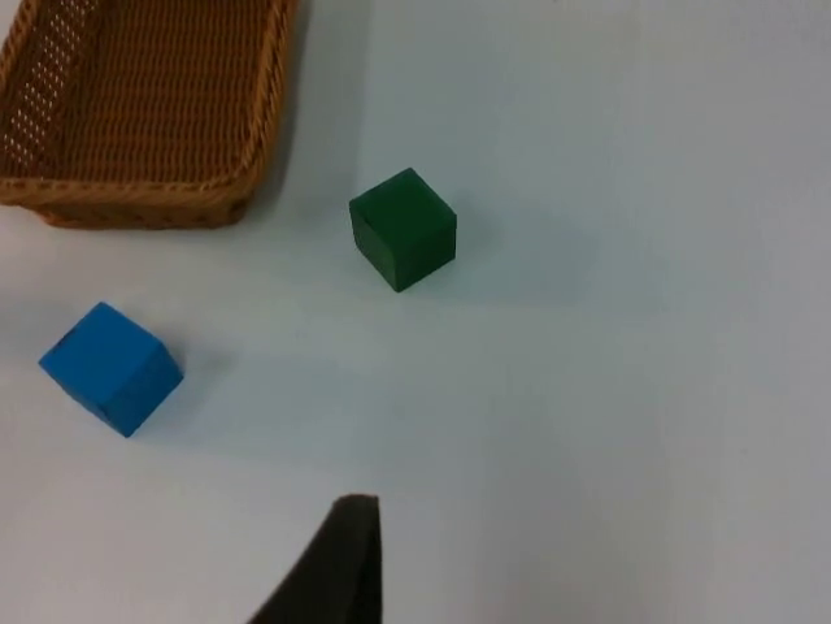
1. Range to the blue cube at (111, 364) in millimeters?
441
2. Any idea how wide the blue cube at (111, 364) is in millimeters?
65
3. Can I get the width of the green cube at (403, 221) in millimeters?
65
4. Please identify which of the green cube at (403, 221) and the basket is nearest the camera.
green cube
